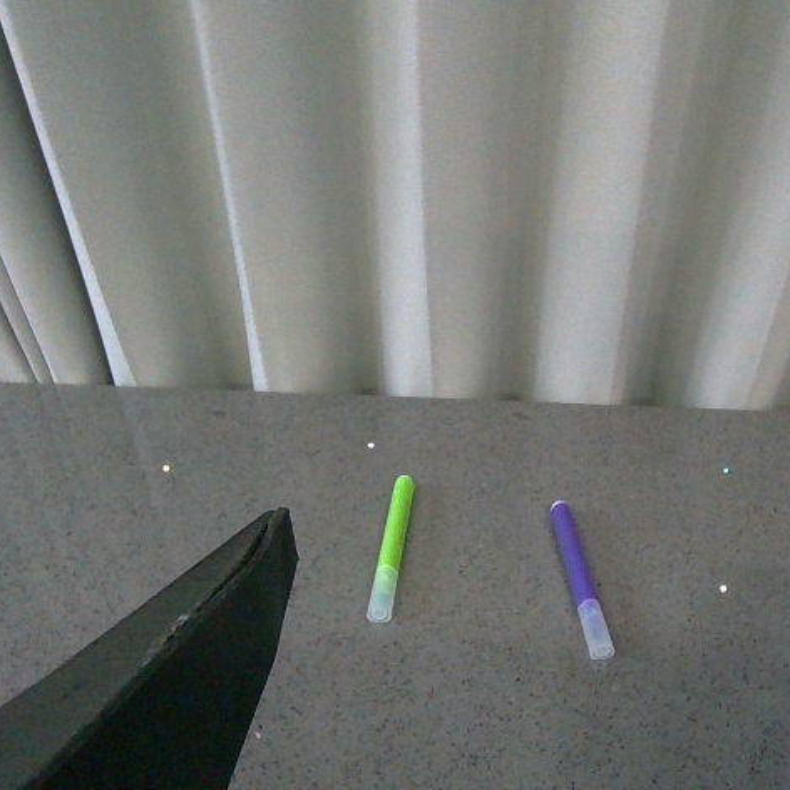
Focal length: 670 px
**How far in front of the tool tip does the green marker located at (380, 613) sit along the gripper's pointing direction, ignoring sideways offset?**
0.226m.

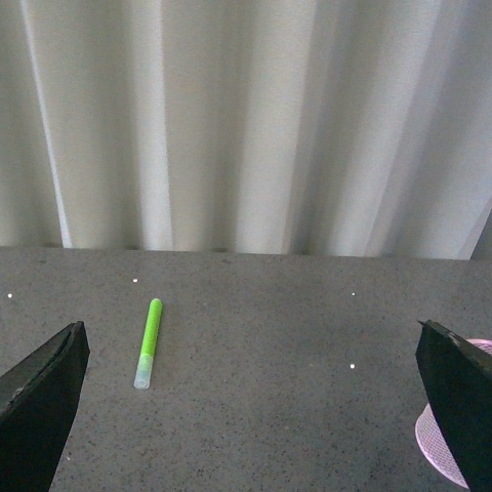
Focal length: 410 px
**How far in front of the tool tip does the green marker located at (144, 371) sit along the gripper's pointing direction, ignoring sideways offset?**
0.240m.

